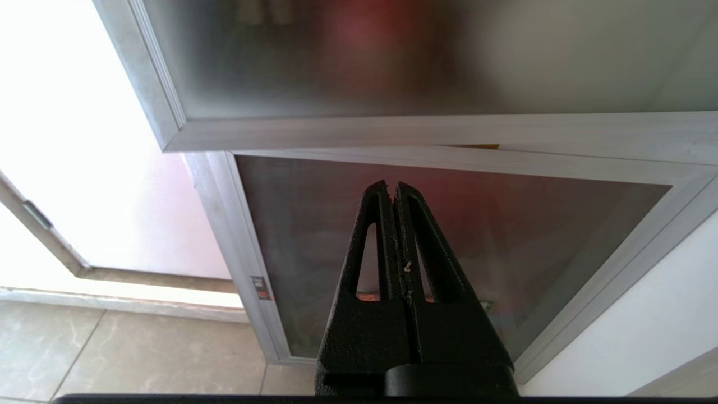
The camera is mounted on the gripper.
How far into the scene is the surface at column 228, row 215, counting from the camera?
54.7 centimetres
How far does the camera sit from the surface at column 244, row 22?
34.0 centimetres
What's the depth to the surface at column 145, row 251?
102.5 centimetres
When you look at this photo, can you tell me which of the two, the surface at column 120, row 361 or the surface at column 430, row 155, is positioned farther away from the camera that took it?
The surface at column 120, row 361
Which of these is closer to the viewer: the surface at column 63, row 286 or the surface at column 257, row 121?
The surface at column 257, row 121
